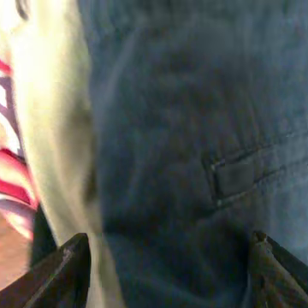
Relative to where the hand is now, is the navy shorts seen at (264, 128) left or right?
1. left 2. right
2

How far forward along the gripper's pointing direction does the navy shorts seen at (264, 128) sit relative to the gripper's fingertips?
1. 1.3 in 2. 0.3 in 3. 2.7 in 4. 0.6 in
1

